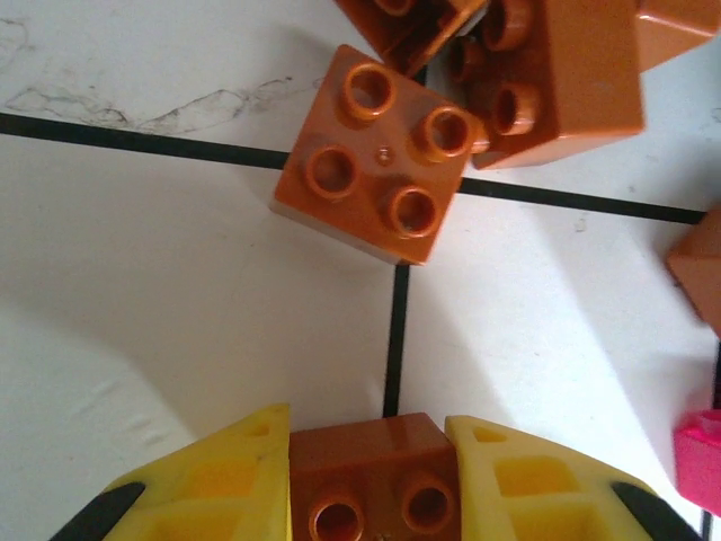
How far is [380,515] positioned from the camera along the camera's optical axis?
7.9 cm

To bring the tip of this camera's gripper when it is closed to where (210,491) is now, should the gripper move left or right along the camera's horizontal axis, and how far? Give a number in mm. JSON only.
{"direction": "left", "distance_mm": 26}

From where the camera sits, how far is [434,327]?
0.11 metres

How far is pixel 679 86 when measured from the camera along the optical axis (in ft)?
0.40

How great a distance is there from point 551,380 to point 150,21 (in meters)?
0.12

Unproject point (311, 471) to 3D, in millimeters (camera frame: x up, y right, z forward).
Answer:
(-35, -8, 77)

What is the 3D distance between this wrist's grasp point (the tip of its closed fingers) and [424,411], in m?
0.02

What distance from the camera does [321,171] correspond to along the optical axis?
78 mm

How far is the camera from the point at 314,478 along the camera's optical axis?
7.7 centimetres

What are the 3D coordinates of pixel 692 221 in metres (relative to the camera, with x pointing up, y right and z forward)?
(0.015, 0.094, 0.124)

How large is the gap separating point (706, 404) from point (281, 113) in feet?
0.47

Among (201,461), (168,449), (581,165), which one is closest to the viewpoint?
(201,461)

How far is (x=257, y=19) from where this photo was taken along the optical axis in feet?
0.31

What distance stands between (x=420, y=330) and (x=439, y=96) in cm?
5.2

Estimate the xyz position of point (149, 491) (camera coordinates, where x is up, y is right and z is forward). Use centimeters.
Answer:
(-3.1, -3.0, 6.3)

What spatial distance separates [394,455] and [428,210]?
0.148ft

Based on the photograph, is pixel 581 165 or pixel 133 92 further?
pixel 581 165

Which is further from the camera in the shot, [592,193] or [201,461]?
[592,193]

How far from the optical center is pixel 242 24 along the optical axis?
0.309 ft

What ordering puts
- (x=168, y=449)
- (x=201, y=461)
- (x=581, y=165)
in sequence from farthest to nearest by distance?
1. (x=581, y=165)
2. (x=168, y=449)
3. (x=201, y=461)

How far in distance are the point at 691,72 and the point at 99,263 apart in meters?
0.16

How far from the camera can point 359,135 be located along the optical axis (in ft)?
0.26

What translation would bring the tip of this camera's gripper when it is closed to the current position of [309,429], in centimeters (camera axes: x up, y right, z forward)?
(-0.1, -1.2, 0.6)

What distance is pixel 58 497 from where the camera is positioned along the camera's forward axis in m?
0.09

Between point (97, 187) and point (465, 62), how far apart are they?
0.262 feet

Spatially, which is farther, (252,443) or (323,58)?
(323,58)

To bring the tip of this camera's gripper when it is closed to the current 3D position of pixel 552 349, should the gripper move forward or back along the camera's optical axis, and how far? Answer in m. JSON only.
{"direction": "forward", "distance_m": 0.021}
